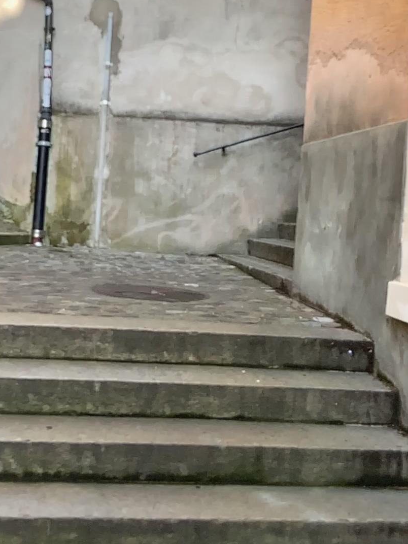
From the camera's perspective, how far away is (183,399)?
3421mm

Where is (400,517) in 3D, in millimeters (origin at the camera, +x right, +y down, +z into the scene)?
(687, 855, 2972)

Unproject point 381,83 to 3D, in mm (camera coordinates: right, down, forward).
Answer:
(848, -899, 3820)

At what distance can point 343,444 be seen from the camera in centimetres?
325

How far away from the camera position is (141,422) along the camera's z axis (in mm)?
3296

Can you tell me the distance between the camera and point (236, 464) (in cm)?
319

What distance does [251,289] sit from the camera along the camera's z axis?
4.66 meters

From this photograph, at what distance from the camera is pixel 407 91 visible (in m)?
3.53

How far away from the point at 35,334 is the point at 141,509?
44.8 inches

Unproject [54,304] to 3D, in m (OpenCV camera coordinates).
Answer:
(-0.75, 0.16, 4.06)

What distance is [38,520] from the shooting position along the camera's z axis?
2776 mm

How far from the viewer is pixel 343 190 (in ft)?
14.1

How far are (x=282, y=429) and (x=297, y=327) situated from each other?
2.62 feet

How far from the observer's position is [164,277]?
479 cm
